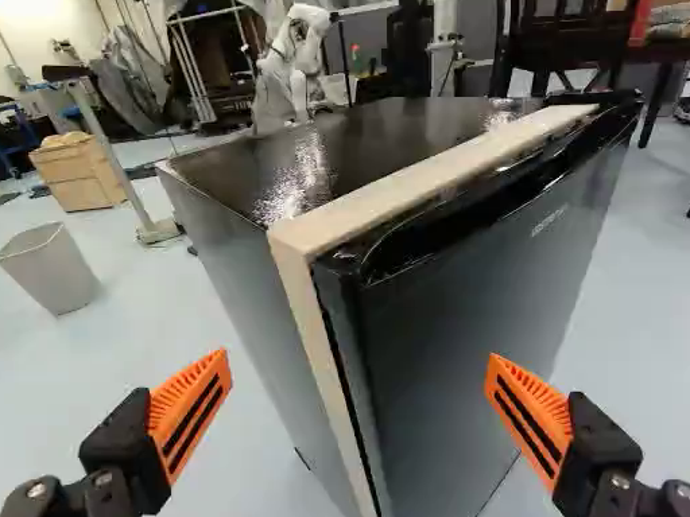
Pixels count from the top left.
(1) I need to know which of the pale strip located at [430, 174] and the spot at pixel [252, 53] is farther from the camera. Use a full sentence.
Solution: Looking at the pale strip located at [430, 174] and the spot at pixel [252, 53], the one further back is the spot at pixel [252, 53].
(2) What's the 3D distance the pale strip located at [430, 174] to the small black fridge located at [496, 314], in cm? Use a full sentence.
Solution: Measured in 3D, the distance from the pale strip located at [430, 174] to the small black fridge located at [496, 314] is 15.2 centimetres.
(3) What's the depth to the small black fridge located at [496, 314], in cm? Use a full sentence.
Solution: Along the camera's viewing axis, the small black fridge located at [496, 314] is 30.4 centimetres out.
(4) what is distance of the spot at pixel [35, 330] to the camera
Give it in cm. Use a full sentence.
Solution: In this image, the depth of the spot at pixel [35, 330] is roughly 156.0 centimetres.
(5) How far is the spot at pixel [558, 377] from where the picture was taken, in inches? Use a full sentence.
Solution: In this image, the depth of the spot at pixel [558, 377] is roughly 35.4 inches.
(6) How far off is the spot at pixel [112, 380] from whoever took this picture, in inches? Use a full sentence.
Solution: The camera sees the spot at pixel [112, 380] at a depth of 47.0 inches.
